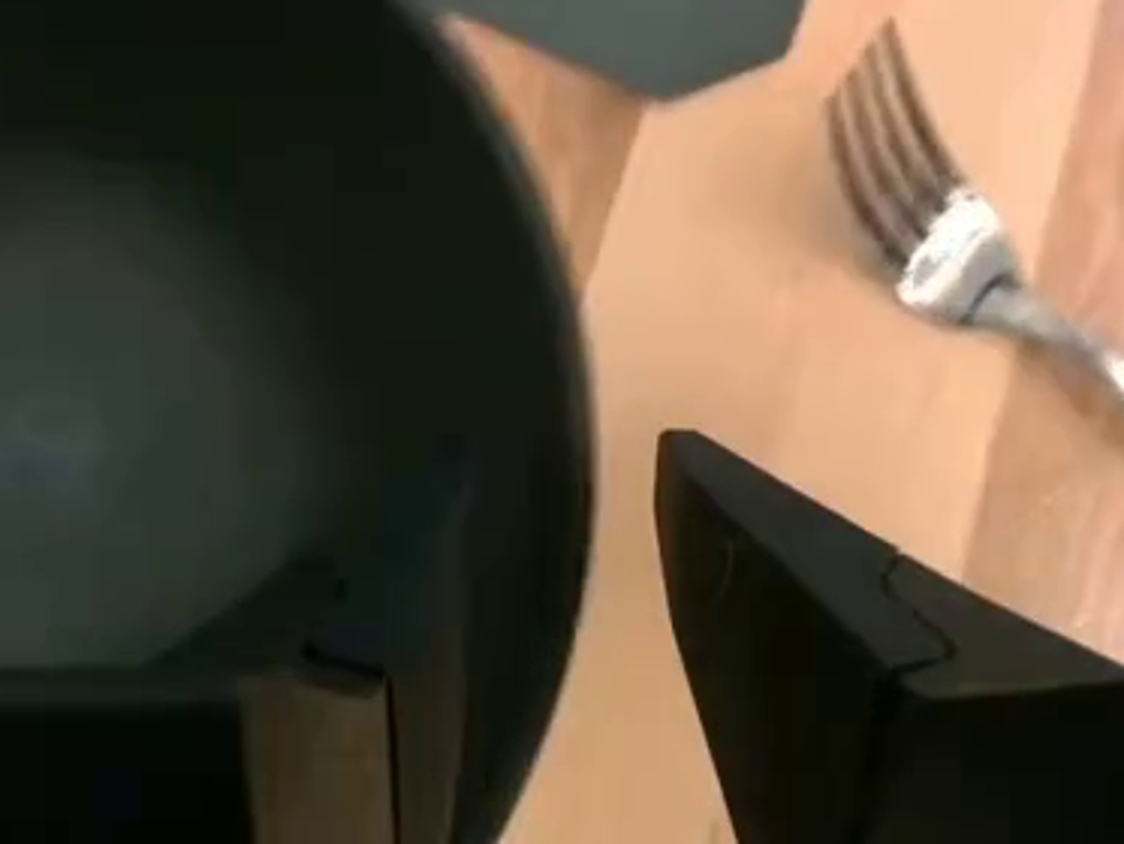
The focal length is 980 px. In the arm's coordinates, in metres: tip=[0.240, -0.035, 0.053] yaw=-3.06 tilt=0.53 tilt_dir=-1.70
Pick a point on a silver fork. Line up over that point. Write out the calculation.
Silver fork: pixel (932, 224)
Spot straight below the gripper: (495, 480)
Offset right in the picture: about 0.088 m
Offset up in the picture: about 0.050 m
Picture right, in the arm's axes = (cos(yaw), sin(yaw)) = (cos(-3.06), sin(-3.06)) = (-0.997, -0.082)
Picture up, in the arm's axes = (-sin(yaw), cos(yaw)) = (0.082, -0.997)
Move = offset right * picture right + offset up * picture up = 0.088 * (-0.997, -0.082) + 0.050 * (0.082, -0.997) = (-0.084, -0.057) m
Target = tip + move = (0.240, -0.035) + (-0.084, -0.057) = (0.156, -0.092) m
Length of the move = sqrt((-0.084)^2 + (-0.057)^2) = 0.102 m
Lined up before the move (within 0.02 m)? 0.102 >= 0.02, so no
